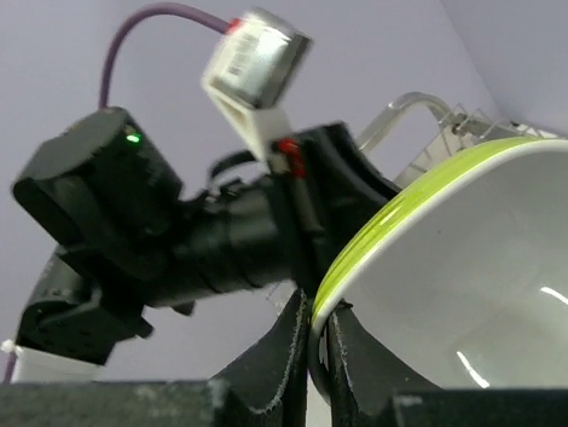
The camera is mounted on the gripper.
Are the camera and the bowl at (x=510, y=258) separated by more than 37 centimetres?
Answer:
No
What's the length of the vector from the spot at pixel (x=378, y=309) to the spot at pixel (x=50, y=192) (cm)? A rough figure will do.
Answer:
16 centimetres
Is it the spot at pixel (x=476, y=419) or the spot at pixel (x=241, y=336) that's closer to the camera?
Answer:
The spot at pixel (x=476, y=419)
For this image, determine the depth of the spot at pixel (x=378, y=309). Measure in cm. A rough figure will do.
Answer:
19 centimetres
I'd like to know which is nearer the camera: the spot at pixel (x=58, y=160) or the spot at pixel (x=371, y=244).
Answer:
The spot at pixel (x=371, y=244)
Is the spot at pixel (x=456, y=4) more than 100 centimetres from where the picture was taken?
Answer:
No
